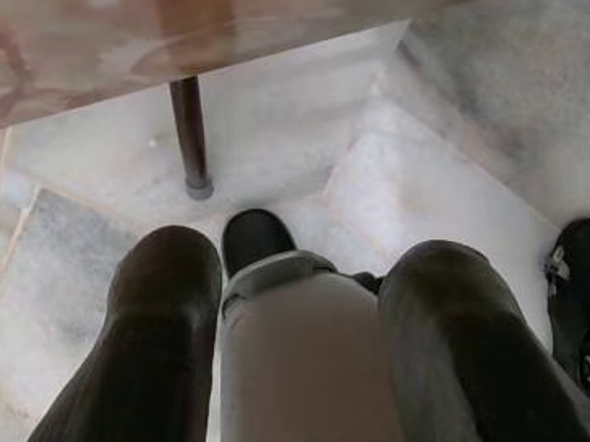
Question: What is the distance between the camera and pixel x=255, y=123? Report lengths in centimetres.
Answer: About 63.1 cm from the camera.

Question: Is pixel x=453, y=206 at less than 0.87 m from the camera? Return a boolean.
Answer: True

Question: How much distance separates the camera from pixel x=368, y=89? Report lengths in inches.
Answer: Maybe 25.2 in.

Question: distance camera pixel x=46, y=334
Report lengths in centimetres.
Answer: The depth is 62.0 cm.

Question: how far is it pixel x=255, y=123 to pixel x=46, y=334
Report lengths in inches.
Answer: That's roughly 11.3 in.

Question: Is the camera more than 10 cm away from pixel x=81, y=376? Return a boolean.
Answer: False

